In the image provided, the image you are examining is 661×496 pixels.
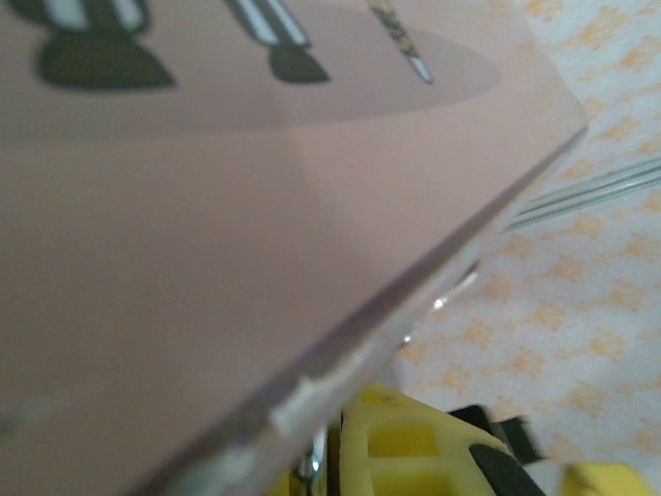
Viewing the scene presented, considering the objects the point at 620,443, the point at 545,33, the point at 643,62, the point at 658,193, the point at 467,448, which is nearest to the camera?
the point at 467,448

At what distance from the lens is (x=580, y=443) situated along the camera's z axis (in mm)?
609

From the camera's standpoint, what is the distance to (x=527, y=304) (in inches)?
28.63

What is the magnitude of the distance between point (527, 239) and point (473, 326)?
0.652ft

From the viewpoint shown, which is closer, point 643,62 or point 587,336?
point 643,62

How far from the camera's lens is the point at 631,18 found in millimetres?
487

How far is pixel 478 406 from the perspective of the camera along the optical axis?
0.22 metres

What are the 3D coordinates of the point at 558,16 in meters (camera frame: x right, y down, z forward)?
(0.272, -0.272, 0.470)

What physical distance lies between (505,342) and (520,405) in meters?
0.11

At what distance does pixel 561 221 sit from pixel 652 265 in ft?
0.51

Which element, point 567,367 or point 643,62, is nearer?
point 643,62

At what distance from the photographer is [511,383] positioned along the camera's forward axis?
68.2 cm

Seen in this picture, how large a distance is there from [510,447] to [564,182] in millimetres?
676

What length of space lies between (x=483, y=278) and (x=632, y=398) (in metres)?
0.29

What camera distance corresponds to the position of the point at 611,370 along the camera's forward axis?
2.079ft

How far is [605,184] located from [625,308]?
228mm

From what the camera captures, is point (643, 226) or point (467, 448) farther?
point (643, 226)

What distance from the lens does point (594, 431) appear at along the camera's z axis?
60.9 cm

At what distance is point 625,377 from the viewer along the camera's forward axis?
24.53 inches

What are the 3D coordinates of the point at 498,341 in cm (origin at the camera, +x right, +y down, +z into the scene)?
(30.8, 16.5, 72.1)

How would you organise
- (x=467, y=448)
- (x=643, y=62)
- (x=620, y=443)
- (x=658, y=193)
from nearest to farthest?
(x=467, y=448)
(x=643, y=62)
(x=620, y=443)
(x=658, y=193)

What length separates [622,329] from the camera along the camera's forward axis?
65.2 centimetres

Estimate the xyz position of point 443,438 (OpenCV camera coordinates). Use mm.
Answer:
(20, 32, 68)
